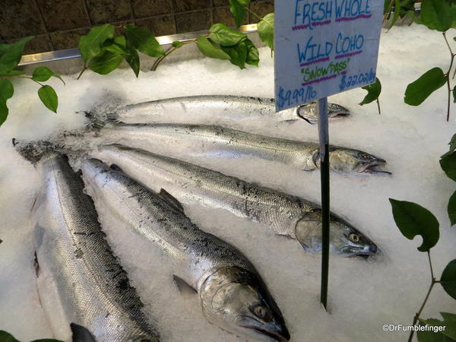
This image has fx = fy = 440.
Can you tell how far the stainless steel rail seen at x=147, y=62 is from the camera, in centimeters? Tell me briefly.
The camera is separated from the stainless steel rail seen at x=147, y=62 by 122.0 centimeters.

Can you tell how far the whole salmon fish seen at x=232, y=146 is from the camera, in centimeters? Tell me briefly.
The camera is separated from the whole salmon fish seen at x=232, y=146 by 99.2 centimeters.

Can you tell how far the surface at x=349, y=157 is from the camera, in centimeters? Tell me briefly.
The camera is separated from the surface at x=349, y=157 by 92.1 centimeters.

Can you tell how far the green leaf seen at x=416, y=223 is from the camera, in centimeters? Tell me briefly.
The camera is separated from the green leaf seen at x=416, y=223 by 62.3 centimeters.

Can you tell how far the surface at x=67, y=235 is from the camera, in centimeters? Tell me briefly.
The camera is separated from the surface at x=67, y=235 by 78.9 centimeters.

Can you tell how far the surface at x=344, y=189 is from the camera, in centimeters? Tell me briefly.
The camera is separated from the surface at x=344, y=189 by 89.5 centimeters.

